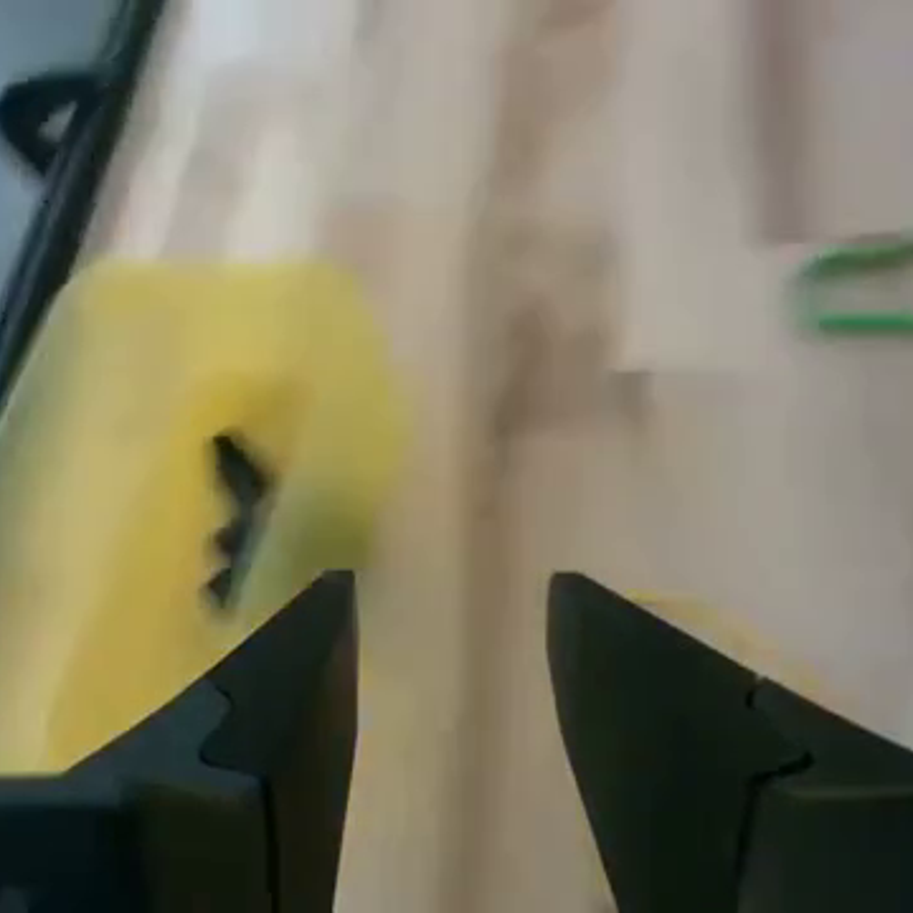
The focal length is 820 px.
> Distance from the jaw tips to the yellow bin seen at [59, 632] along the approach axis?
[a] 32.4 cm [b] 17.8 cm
b
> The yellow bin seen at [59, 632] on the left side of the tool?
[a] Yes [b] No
a
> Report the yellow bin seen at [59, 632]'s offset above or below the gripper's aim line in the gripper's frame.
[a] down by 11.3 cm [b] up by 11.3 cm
a
